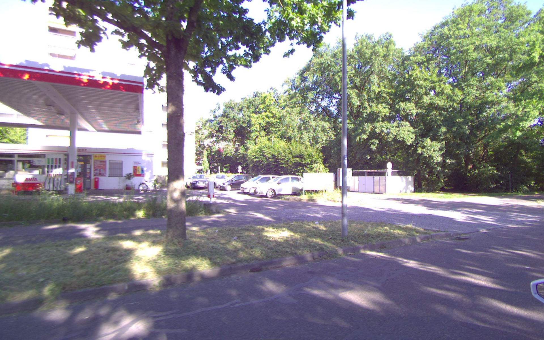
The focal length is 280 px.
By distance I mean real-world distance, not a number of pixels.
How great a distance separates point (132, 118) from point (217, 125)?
4920 cm

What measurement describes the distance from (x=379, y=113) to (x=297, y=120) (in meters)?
12.9

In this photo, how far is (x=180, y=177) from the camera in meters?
5.84

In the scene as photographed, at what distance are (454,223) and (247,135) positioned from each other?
6101 centimetres

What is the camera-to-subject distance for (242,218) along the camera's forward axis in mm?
9526

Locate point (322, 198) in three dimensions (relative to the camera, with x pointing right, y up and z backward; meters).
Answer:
(2.90, -1.51, -16.69)

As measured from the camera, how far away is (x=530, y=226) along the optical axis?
378 inches

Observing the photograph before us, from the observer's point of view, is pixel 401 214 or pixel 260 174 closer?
pixel 401 214

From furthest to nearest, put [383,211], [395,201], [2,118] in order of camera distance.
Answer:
[2,118]
[395,201]
[383,211]

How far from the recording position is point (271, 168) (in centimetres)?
2394

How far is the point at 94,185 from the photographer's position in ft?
71.1

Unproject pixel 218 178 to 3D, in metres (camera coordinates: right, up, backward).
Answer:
(-5.65, -0.59, -28.16)

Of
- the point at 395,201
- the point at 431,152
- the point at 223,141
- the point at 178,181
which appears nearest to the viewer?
the point at 178,181

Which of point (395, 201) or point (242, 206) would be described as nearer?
point (242, 206)

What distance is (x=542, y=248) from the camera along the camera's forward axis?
20.7 feet

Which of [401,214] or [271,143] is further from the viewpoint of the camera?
[271,143]

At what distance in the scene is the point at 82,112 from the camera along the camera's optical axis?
17.1m

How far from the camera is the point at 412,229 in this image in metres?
8.07

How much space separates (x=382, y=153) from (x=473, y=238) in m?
32.3

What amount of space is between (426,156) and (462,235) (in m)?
18.6

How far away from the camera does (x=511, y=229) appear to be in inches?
354

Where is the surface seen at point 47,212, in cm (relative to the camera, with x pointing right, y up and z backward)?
(-720, -123, -888)

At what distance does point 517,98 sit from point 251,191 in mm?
22188
